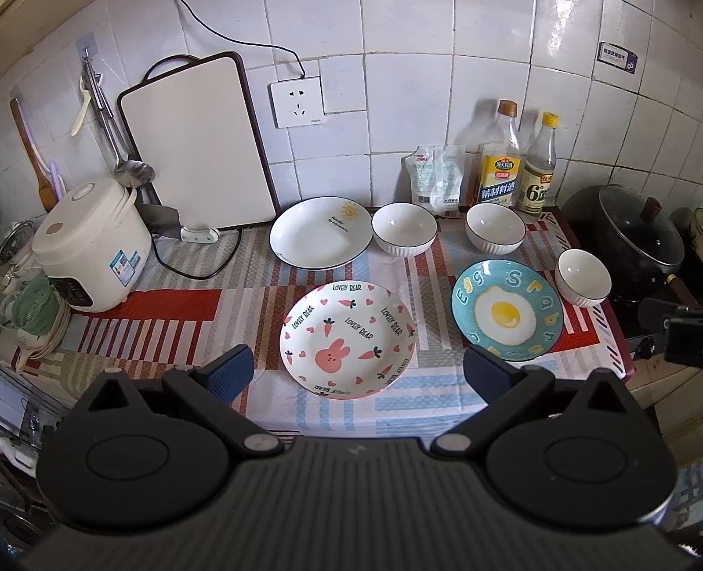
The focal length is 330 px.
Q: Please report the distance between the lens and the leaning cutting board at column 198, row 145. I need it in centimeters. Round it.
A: 55cm or so.
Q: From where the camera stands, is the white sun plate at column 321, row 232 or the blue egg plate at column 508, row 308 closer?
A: It looks like the blue egg plate is nearer.
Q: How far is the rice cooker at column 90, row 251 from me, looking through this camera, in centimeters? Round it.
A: 46cm, roughly.
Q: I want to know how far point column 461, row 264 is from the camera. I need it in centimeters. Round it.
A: Roughly 59cm.
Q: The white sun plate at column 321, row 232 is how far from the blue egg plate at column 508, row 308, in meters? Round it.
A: Best guess: 0.39m.
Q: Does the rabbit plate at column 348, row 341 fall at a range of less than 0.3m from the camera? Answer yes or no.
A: no
